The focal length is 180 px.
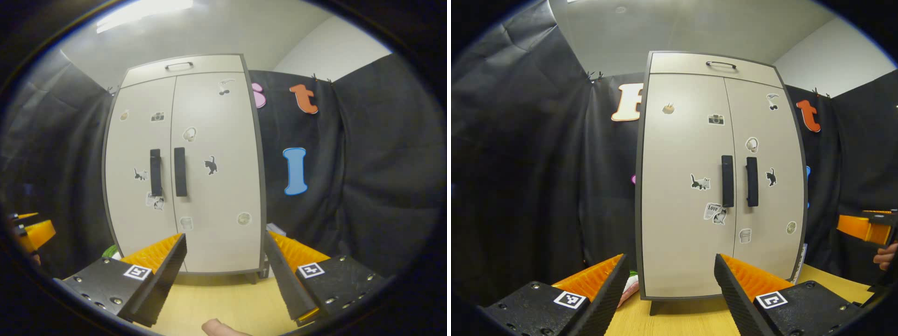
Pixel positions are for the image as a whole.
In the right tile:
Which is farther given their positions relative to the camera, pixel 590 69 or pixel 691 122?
pixel 590 69

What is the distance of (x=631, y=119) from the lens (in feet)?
2.929

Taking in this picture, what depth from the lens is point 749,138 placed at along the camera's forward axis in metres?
0.473

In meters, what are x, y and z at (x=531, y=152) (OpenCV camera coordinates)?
(-0.522, -0.076, 0.488)

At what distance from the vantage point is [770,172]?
0.456 m

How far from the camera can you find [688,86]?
1.643ft

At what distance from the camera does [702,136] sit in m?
0.467

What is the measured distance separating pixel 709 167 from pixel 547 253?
2.384ft

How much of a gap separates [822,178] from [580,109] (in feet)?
4.645

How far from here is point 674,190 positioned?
0.437m

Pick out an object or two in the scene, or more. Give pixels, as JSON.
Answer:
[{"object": "table", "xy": [673, 331]}]

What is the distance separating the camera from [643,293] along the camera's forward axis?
38.5 centimetres

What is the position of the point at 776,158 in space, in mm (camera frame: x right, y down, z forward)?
(306, -35, 465)

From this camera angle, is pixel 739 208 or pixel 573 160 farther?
pixel 573 160

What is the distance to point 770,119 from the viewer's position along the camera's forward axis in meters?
0.491

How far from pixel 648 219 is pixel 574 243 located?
1.959 ft

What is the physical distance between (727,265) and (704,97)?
508mm

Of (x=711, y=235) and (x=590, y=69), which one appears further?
(x=590, y=69)
